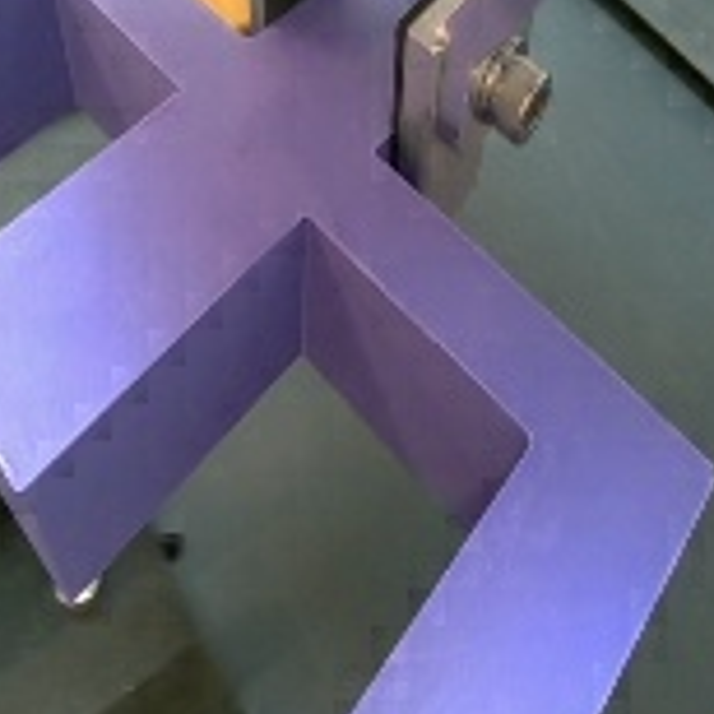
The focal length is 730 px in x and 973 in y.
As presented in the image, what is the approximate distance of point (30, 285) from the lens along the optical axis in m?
0.108

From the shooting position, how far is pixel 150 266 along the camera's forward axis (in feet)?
0.366

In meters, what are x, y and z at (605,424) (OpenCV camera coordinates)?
(0.036, 0.007, 0.107)

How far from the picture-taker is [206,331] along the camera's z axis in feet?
0.365

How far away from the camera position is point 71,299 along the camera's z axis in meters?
0.107

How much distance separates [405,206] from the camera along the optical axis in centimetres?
12.2

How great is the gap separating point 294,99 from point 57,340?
0.054 m

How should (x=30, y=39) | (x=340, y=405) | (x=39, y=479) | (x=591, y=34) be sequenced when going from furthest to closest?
(x=591, y=34) > (x=340, y=405) > (x=30, y=39) > (x=39, y=479)

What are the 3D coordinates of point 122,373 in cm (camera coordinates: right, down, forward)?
(-3.4, 0.2, 10.3)

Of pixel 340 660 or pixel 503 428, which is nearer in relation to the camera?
pixel 503 428

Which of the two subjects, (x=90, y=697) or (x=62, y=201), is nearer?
(x=62, y=201)

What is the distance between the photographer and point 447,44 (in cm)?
11.4

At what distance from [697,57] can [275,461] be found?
9.30 inches

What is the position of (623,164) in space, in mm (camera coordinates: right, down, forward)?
(111, -60, 302)

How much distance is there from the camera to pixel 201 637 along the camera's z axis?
0.201 meters

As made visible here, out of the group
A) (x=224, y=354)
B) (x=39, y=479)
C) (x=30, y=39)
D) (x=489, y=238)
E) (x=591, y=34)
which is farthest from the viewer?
(x=591, y=34)

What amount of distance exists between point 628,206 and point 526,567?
0.223 m

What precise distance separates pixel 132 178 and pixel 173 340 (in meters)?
0.027

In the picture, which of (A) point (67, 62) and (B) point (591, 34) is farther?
(B) point (591, 34)

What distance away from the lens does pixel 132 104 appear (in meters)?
0.147

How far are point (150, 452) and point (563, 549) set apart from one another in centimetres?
6.2

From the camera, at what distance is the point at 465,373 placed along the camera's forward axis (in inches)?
4.32

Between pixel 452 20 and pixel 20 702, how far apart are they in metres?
0.161
